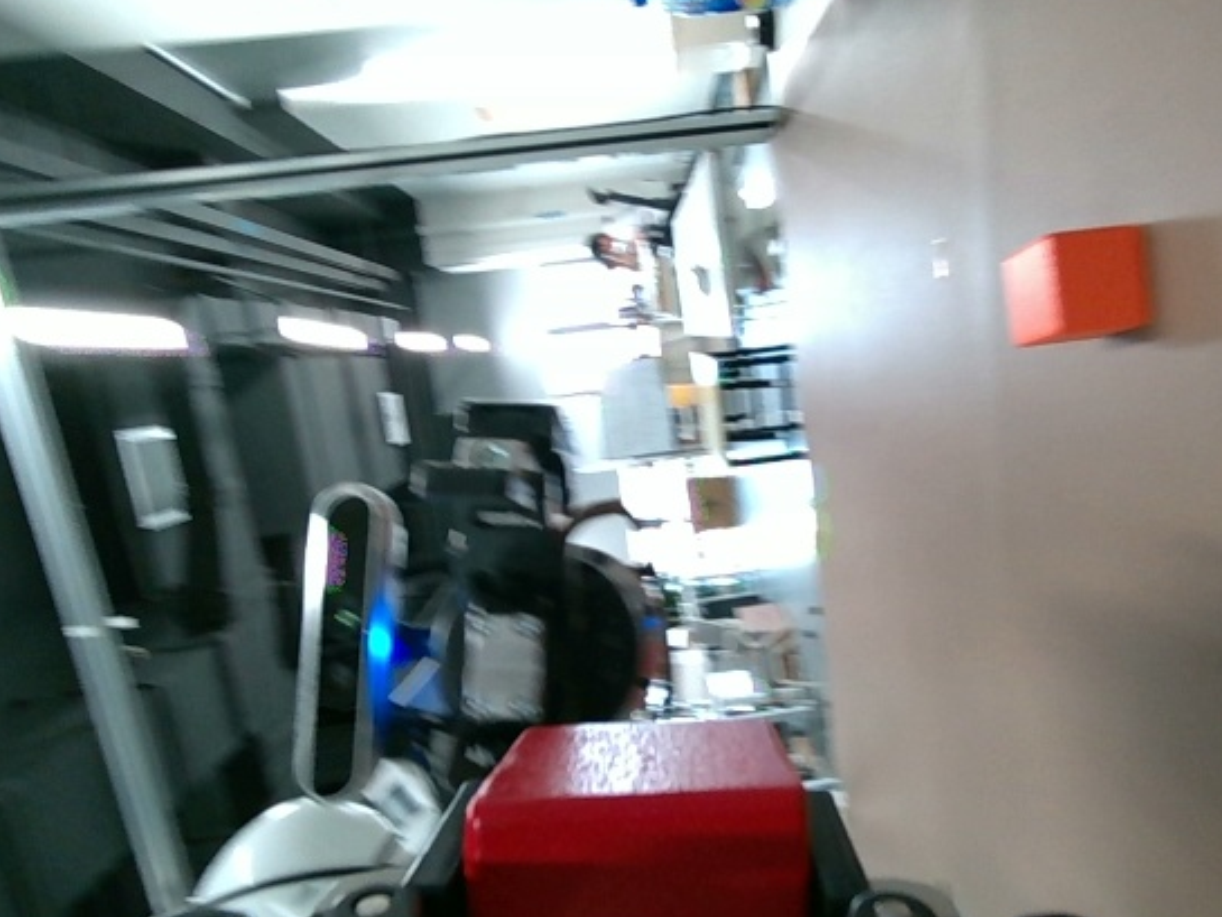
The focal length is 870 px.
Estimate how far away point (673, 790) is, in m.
0.129
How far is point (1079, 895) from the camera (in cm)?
57.5
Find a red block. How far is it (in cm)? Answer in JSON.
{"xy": [635, 850], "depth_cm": 12.4}
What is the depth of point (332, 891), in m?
0.255
